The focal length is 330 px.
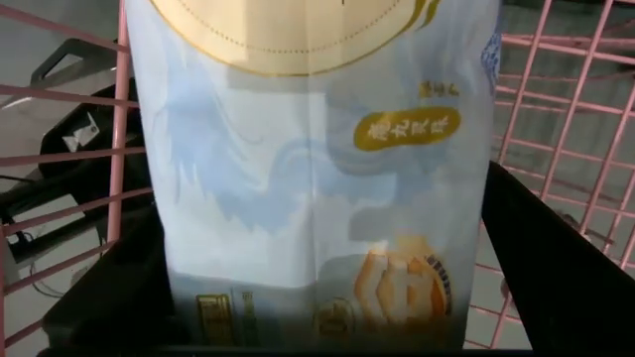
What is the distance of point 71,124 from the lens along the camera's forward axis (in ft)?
2.253

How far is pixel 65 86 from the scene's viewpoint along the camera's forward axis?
636 mm

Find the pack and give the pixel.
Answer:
[317, 149]

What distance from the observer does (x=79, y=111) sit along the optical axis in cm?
66.9

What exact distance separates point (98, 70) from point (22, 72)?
51.1 centimetres

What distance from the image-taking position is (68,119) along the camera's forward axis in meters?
0.669

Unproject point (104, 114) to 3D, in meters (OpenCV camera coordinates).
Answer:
(-0.442, -0.134, 0.670)

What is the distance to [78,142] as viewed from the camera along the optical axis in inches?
27.63

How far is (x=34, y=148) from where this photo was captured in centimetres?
67.3

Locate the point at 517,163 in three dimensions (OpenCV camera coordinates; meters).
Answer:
(0.404, -0.032, 0.654)

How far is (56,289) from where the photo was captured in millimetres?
976

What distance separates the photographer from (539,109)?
0.629 metres

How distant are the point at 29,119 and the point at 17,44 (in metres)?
0.395

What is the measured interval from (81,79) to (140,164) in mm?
198
